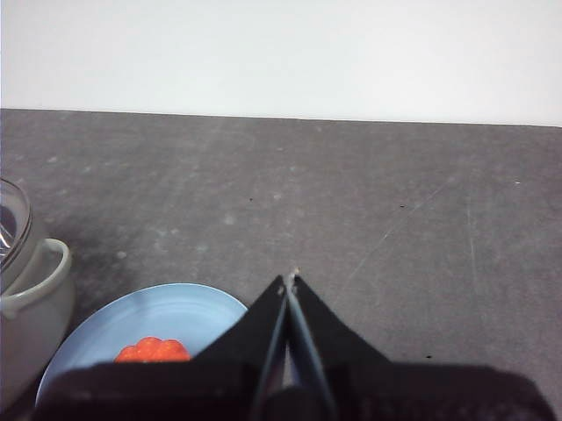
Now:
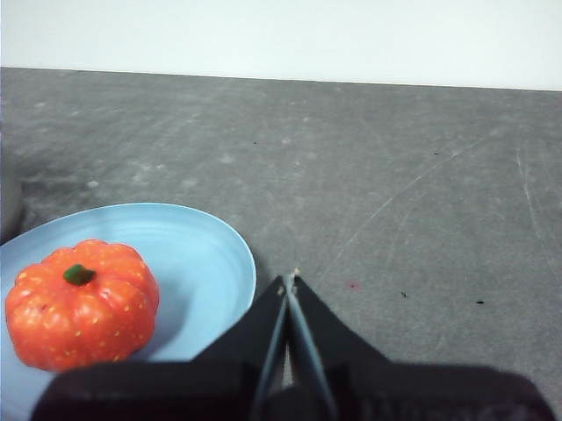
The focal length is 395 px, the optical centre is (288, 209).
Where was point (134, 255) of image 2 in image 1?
[181, 349]
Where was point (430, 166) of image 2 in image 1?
[397, 221]
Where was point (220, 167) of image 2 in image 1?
[225, 229]
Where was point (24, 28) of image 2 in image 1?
[22, 73]
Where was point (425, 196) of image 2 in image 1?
[392, 254]
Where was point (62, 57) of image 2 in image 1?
[61, 99]
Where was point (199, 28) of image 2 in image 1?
[190, 74]
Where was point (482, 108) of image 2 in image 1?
[443, 149]
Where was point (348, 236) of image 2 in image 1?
[332, 299]
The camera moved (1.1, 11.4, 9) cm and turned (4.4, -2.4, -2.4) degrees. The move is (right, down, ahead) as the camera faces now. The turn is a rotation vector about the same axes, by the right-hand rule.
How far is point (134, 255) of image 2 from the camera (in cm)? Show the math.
Match in image 1: (181, 349)
Lens distortion: small
With the camera's turn undone = (181, 349) rotated by (-4.4, 2.4, 2.4) degrees = (189, 378)
Disparity in y = 378 - 255 = 123 px
Pixels from centre = 378 - 209 = 169 px
Depth = (focal length * move down - pixels from centre * move ahead) / disparity = (395 * 11.4 - 169 * 9) / 123 = (4503 - 1521) / 123 = 2982 / 123 = 24.2 cm
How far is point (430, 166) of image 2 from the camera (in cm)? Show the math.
Match in image 1: (397, 221)
Lens distortion: small
With the camera's turn undone = (397, 221) rotated by (-4.4, 2.4, 2.4) degrees = (414, 257)
Disparity in y = 257 - 166 = 91 px
Pixels from centre = 257 - 209 = 48 px
Depth = (focal length * move down - pixels from centre * move ahead) / disparity = (395 * 11.4 - 48 * 9) / 91 = (4503 - 432) / 91 = 4071 / 91 = 44.7 cm
